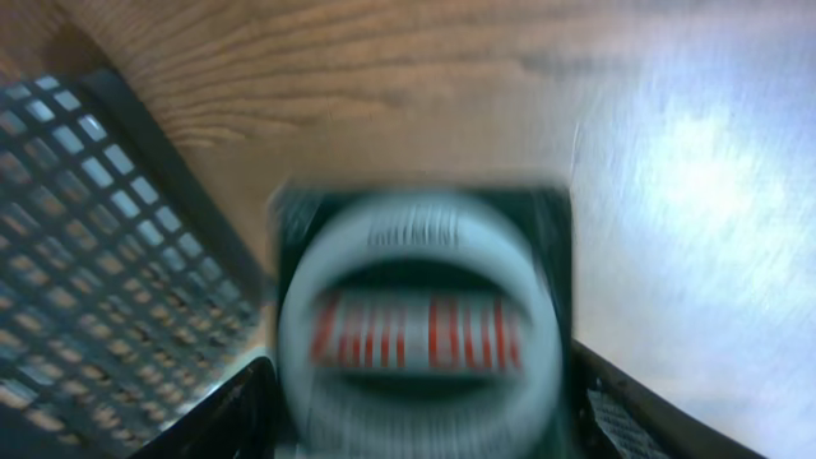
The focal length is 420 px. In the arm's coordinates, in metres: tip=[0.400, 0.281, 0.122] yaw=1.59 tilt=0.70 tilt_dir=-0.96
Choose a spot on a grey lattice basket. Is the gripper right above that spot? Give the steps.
Grey lattice basket: at (131, 278)
Where the gripper would land: (586, 127)
Gap right in the image ≈ -0.333 m
Gap up in the image ≈ -0.227 m
Image right, in the arm's axes = (cos(yaw), sin(yaw)) = (cos(1.59), sin(1.59)) = (-0.019, 1.000)
Image up, in the arm's axes = (-sin(yaw), cos(yaw)) = (-1.000, -0.019)
Move = gap right × image right + gap up × image up = -0.333 × (-0.019, 1.000) + (-0.227) × (-1.000, -0.019) = (0.233, -0.329) m
Goal = tip + move = (0.400, 0.281) + (0.233, -0.329) = (0.633, -0.048) m
Length of the move = √(0.233² + (-0.329)²) = 0.403 m
Lined up (within 0.02 m)? 0.403 ≥ 0.02, so no
